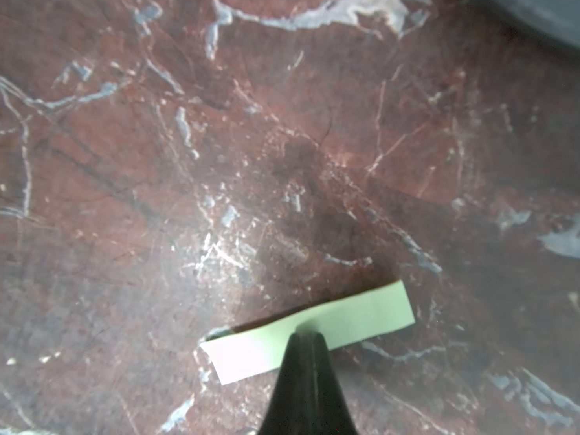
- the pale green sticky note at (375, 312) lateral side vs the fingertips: right
